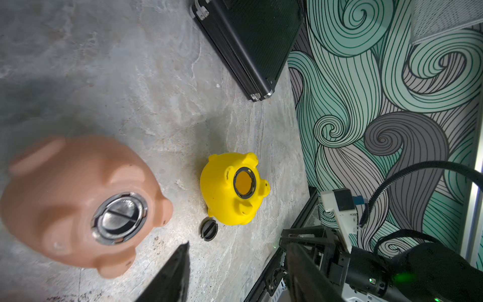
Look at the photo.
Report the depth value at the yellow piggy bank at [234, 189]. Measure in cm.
25.5cm
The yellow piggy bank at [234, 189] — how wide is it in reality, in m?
0.116m
